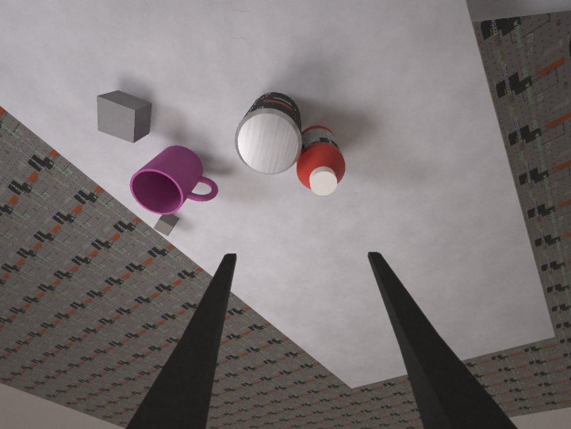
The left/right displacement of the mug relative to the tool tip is 20.2 cm to the left.
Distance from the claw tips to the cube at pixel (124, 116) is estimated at 31.4 cm.
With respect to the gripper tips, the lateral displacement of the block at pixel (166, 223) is 21.9 cm to the left.
